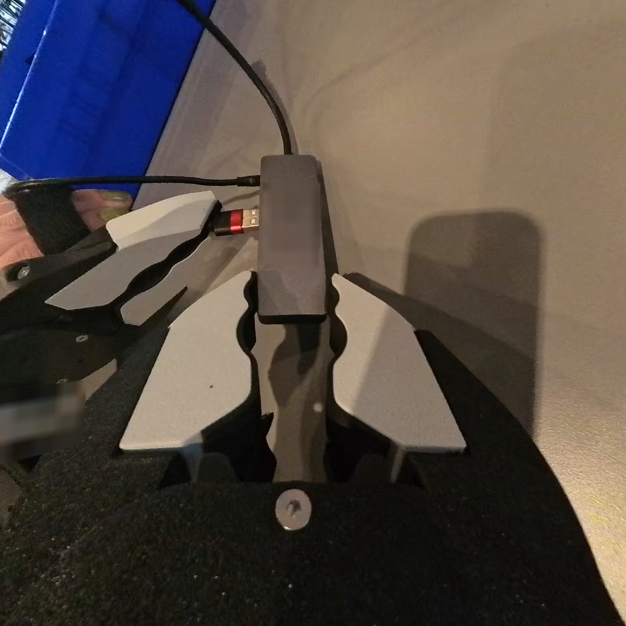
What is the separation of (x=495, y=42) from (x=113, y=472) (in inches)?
8.41

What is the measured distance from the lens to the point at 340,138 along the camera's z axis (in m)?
0.175

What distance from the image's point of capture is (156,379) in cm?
7.4

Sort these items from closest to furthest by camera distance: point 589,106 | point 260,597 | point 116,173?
point 260,597, point 589,106, point 116,173

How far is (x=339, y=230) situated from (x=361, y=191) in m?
0.024

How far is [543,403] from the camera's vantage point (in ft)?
0.363

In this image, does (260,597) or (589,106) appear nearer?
(260,597)

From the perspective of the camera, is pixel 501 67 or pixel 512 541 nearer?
pixel 512 541

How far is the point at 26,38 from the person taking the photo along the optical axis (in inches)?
12.20

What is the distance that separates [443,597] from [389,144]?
172 mm

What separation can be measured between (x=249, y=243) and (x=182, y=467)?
0.518ft

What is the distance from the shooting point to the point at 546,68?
0.419ft

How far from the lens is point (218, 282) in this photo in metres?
0.206

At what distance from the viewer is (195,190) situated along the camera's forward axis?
0.244m

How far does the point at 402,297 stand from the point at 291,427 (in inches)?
3.35

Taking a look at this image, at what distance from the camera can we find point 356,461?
0.137 metres

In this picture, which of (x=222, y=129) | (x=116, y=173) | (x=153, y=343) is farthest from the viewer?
(x=116, y=173)

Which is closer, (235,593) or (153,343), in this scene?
(235,593)

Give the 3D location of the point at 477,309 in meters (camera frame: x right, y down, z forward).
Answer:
(0.064, -0.002, 0.125)

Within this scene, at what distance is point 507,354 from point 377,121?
0.134 metres

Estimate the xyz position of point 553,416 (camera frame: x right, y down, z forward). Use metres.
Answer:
(0.079, 0.034, 0.109)

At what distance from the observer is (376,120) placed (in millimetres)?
164

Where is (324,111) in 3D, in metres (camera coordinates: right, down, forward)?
(0.006, -0.127, 0.185)
